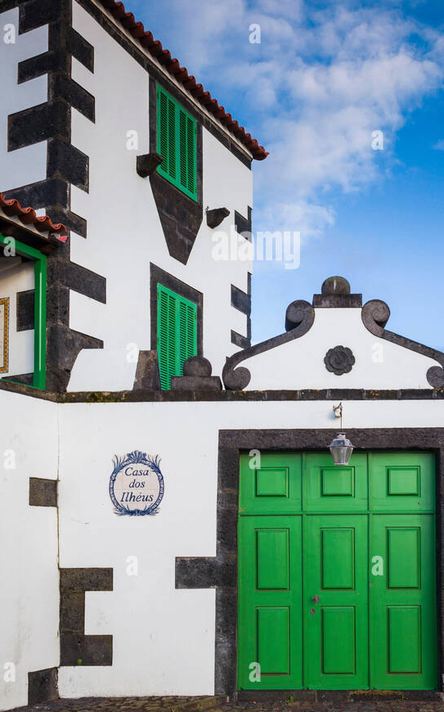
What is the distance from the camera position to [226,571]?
30.2ft

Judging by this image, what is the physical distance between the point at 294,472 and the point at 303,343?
47.5 inches

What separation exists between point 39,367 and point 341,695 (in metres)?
3.97

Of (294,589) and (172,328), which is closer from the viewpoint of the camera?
(294,589)

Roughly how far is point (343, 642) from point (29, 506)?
9.94ft

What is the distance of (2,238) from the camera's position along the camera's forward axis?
8996 millimetres

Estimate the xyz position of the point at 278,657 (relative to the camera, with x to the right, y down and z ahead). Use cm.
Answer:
(51, 268, 922)

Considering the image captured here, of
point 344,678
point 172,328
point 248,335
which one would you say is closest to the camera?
point 344,678

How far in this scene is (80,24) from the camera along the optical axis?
10.3 metres

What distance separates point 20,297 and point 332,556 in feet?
12.4

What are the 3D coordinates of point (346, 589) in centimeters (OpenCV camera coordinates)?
(112, 210, 925)

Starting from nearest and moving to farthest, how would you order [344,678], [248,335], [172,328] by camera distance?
[344,678] < [172,328] < [248,335]

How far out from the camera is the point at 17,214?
29.0 feet

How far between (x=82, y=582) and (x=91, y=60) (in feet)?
17.2

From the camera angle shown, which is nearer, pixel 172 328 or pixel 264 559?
pixel 264 559

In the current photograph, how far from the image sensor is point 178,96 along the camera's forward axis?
12217mm

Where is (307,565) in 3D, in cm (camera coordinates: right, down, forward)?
(78, 190, 931)

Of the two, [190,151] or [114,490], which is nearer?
[114,490]

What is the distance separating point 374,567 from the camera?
924cm

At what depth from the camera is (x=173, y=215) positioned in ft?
38.7

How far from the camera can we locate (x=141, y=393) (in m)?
9.48

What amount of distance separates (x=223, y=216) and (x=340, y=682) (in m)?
5.93

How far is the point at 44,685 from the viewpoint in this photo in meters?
9.11
